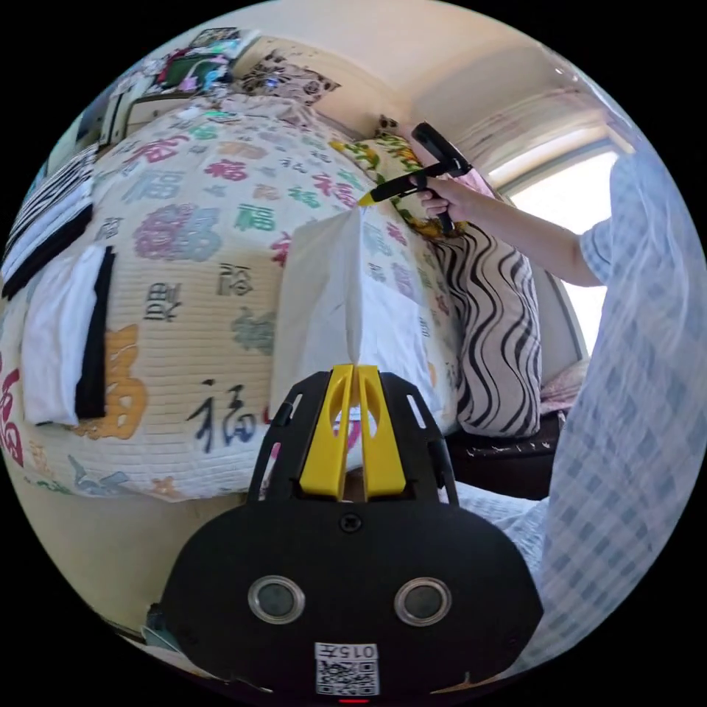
The estimated depth of pixel (521, 265) from the camera is 79 centimetres.
Along the camera's viewing axis, pixel (508, 461) is 58 centimetres out.
Of the two, pixel (234, 194) and pixel (409, 309), the one nearest the camera is pixel (234, 194).
From the viewpoint, pixel (423, 350) is farther than pixel (224, 290) by approximately 35 centimetres.
